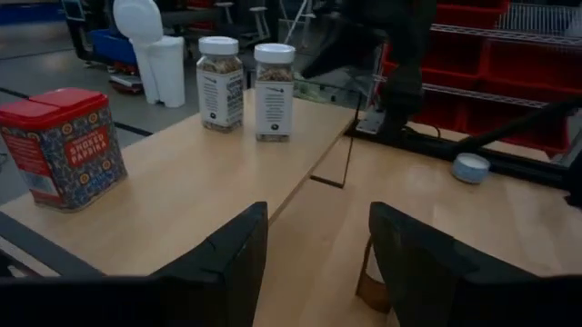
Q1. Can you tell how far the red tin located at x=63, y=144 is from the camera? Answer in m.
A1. Roughly 0.213 meters.

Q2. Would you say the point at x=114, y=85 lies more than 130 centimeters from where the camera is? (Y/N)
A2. Y.

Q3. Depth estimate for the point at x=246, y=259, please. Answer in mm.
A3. I'd estimate 75 millimeters.

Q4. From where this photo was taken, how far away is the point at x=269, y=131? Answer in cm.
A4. I'd say 33.3 centimeters.

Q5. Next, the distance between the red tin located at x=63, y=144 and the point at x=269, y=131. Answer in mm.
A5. About 187 millimeters, straight-line.

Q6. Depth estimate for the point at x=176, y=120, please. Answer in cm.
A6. The point at x=176, y=120 sits about 258.7 centimeters away.

